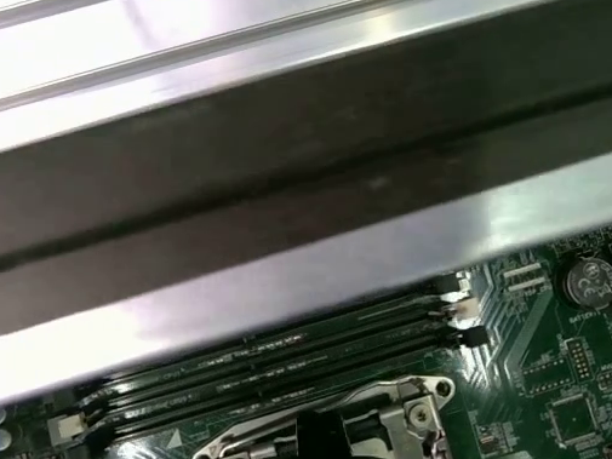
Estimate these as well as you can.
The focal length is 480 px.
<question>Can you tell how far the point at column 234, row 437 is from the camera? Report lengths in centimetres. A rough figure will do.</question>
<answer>Around 17 cm.</answer>
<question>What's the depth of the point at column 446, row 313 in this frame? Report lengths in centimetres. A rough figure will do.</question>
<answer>Around 17 cm.</answer>
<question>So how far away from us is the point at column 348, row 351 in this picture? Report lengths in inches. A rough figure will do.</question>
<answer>Around 7 in.</answer>
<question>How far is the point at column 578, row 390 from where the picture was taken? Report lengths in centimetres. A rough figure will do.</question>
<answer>Around 19 cm.</answer>
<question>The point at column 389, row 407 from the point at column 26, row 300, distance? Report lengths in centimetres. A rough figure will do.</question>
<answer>Around 16 cm.</answer>
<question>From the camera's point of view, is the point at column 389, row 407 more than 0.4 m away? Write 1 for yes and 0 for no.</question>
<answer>0</answer>
